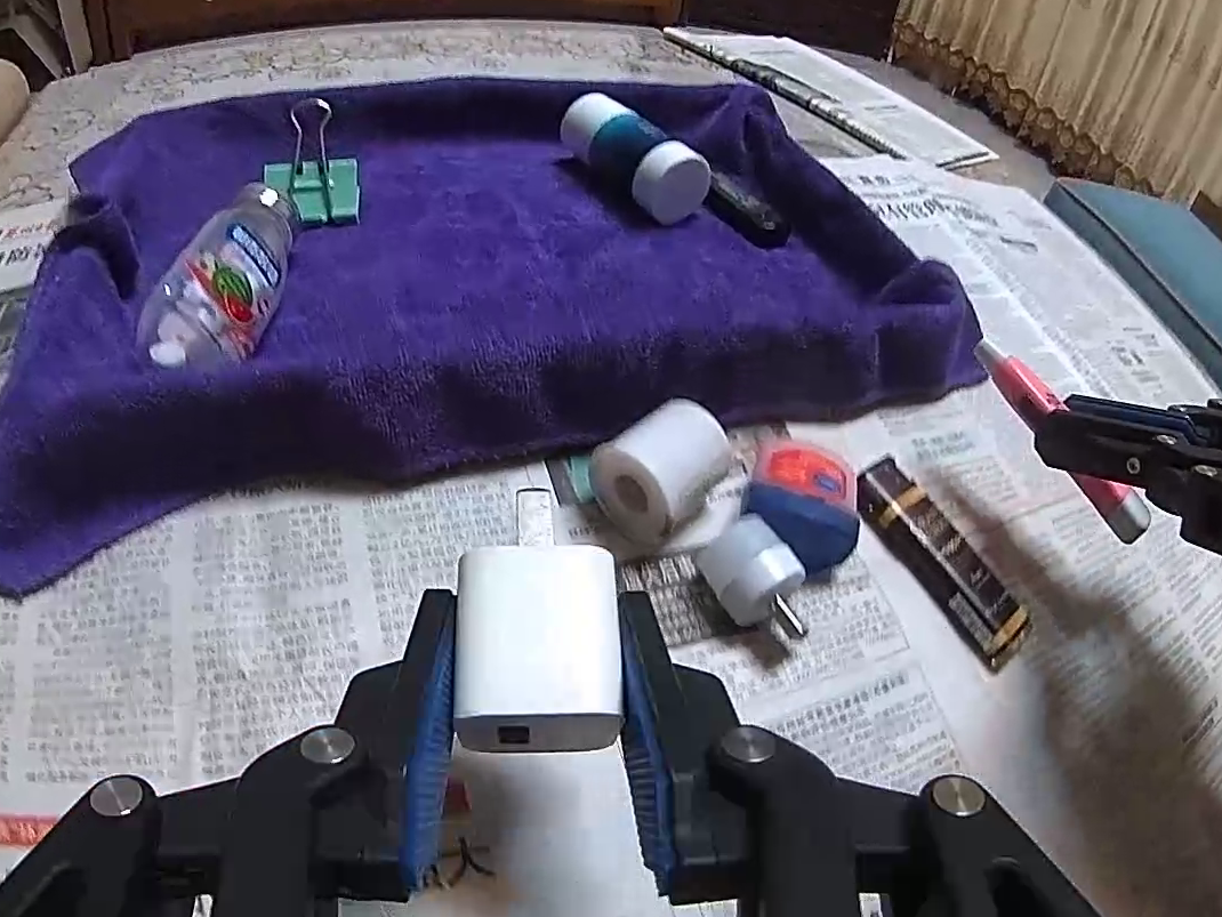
When swapping the green binder clip and the white tape roll, which object travels toward the right of the frame: the white tape roll or the green binder clip? Answer in JSON. -> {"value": "the green binder clip"}
Sorting items by how far they are from the camera, farthest first, does the green binder clip come after the white plug adapter? Answer in JSON. -> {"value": "no"}
To make space for a caption beside the green binder clip, away from the white plug adapter, should the image be padded on the left or right edge? Answer in JSON. -> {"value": "left"}
To move the view from the white USB lamp over to the white plug adapter, should the frame pan left or right? Answer in JSON. -> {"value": "left"}
Which direction should the green binder clip be pushed, away from the camera or toward the camera, so it ends up the same distance from the lens as the white tape roll? Answer in JSON. -> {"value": "toward the camera"}
To move the view from the white USB lamp over to the dark lighter, should the frame pan right or left? Answer in JSON. -> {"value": "right"}
